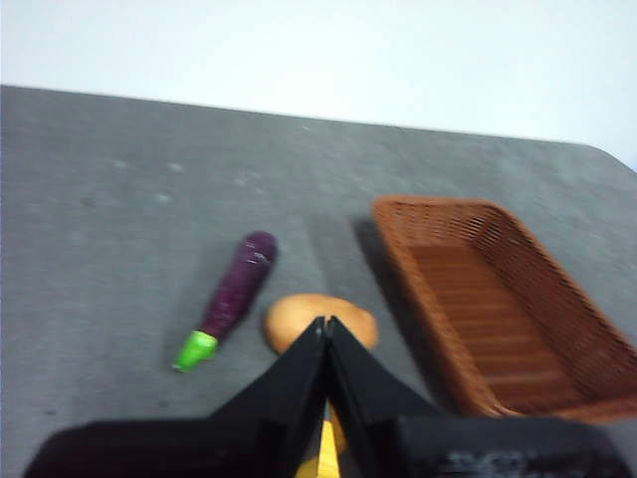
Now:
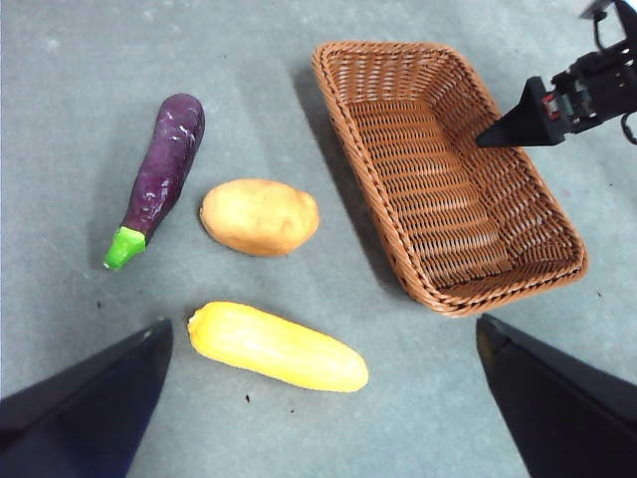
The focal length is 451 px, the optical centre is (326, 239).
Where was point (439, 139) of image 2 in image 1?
[493, 281]
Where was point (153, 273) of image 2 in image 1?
[217, 379]
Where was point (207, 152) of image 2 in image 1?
[276, 281]
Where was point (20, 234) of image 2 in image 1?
[108, 336]
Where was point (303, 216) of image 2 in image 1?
[361, 328]
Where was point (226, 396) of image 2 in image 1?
out of view
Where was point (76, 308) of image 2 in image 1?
[143, 404]
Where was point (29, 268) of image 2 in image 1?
[109, 365]
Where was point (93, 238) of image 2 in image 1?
[168, 344]
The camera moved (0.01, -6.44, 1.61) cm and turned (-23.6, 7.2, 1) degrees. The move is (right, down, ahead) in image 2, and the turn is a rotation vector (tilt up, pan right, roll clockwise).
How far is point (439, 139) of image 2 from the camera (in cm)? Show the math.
Same point in image 1: (493, 281)
Lens distortion: small
Without the rotation = (493, 281) rotated by (23.6, -7.2, -1) degrees = (436, 89)
Parallax in y = 89 - 139 = -50 px
Pixels from centre = 89 - 239 = -150 px
Depth = (focal length · move down - pixels from centre · move ahead) / parallax = (451 · (-6.44) - (-150) · 1.61) / (-50) = (-2904.44 - (-241.5)) / (-50) = -2662.94 / (-50) = 53.3 cm
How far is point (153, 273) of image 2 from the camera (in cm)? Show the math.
Same point in image 1: (217, 379)
Lens distortion: small
Without the rotation = (217, 379) rotated by (23.6, -7.2, -1) degrees = (161, 193)
Parallax in y = 193 - 273 = -80 px
Pixels from centre = 193 - 239 = -46 px
Depth = (focal length · move down - pixels from centre · move ahead) / parallax = (451 · (-6.44) - (-46) · 1.61) / (-80) = (-2904.44 - (-74.06)) / (-80) = -2830.38 / (-80) = 35.4 cm
